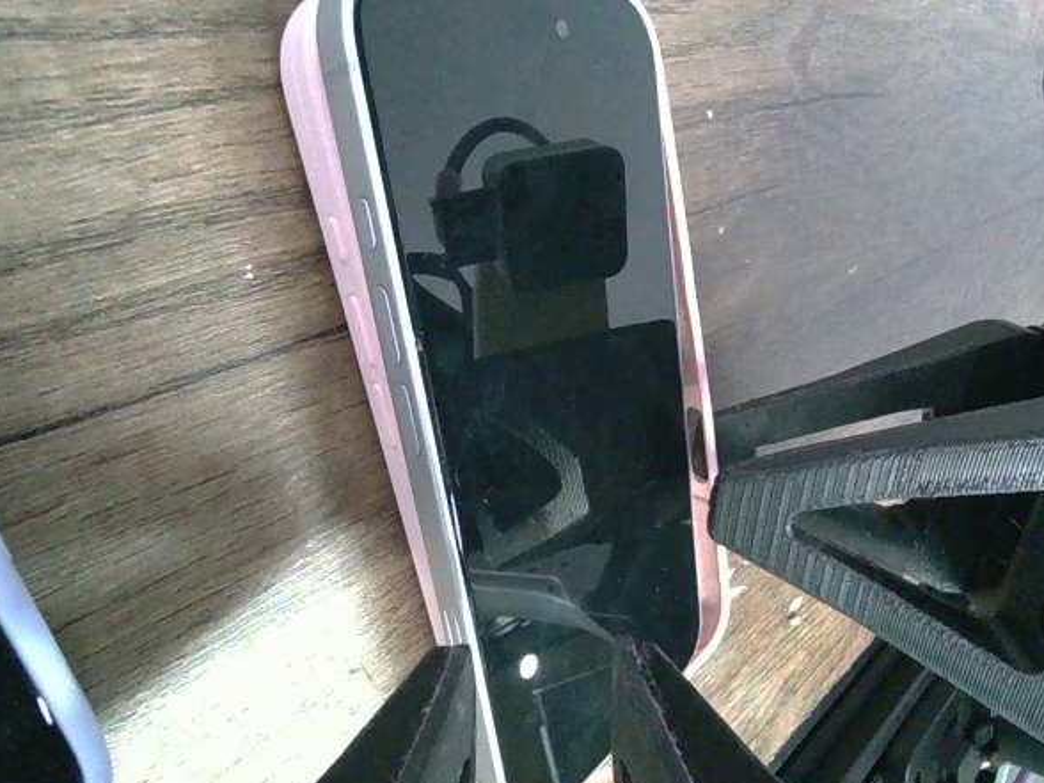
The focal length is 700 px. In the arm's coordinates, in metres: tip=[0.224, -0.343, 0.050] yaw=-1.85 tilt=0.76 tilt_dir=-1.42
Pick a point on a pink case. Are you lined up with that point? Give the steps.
Pink case: at (302, 71)
Where the gripper would land if lowered vertically: (418, 615)
Offset right in the image ≈ -0.017 m
Offset up in the image ≈ 0.084 m
Image right, in the arm's axes = (cos(yaw), sin(yaw)) = (cos(-1.85), sin(-1.85)) = (-0.276, -0.961)
Image up, in the arm's axes = (-sin(yaw), cos(yaw)) = (0.961, -0.276)
Move = offset right × image right + offset up × image up = -0.017 × (-0.276, -0.961) + 0.084 × (0.961, -0.276) = (0.085, -0.007) m
Goal = tip + move = (0.224, -0.343) + (0.085, -0.007) = (0.309, -0.350) m
Distance to move = √(0.085² + (-0.007)²) = 0.085 m
Lined up (within 0.02 m)? 0.085 ≥ 0.02, so no
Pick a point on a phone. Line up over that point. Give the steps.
Phone: at (519, 297)
Where the gripper would land if lowered vertically: (418, 615)
Offset right in the image ≈ 0.016 m
Offset up in the image ≈ 0.053 m
Image right, in the arm's axes = (cos(yaw), sin(yaw)) = (cos(-1.85), sin(-1.85)) = (-0.276, -0.961)
Image up, in the arm's axes = (-sin(yaw), cos(yaw)) = (0.961, -0.276)
Move = offset right × image right + offset up × image up = 0.016 × (-0.276, -0.961) + 0.053 × (0.961, -0.276) = (0.047, -0.030) m
Goal = tip + move = (0.224, -0.343) + (0.047, -0.030) = (0.271, -0.373) m
Distance to move = √(0.047² + (-0.030)²) = 0.056 m
Lined up already (within 0.02 m)? 0.056 ≥ 0.02, so no
